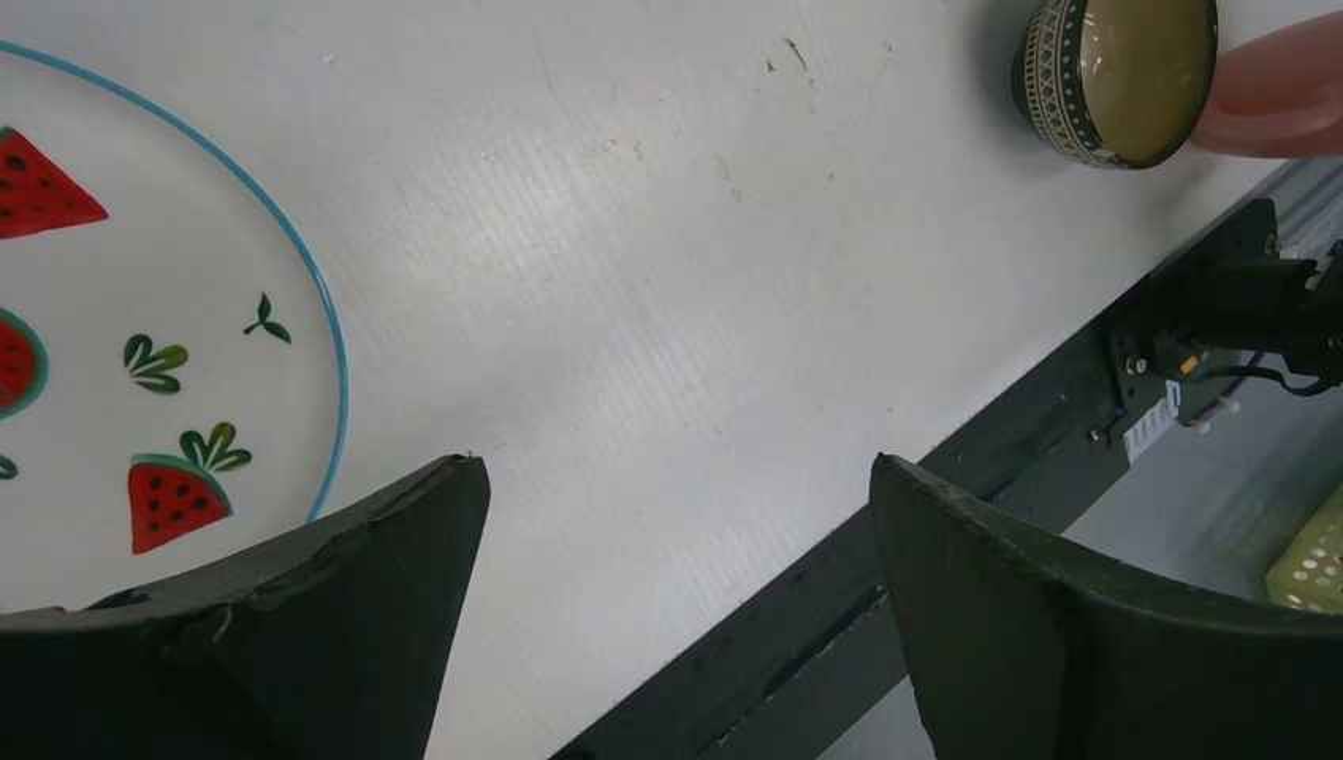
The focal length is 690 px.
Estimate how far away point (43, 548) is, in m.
0.228
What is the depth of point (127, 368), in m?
0.229
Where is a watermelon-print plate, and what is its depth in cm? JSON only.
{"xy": [175, 355], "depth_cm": 23.4}
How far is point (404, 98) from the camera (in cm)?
25.6
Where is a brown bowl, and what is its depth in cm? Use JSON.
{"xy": [1117, 56], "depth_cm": 38.3}
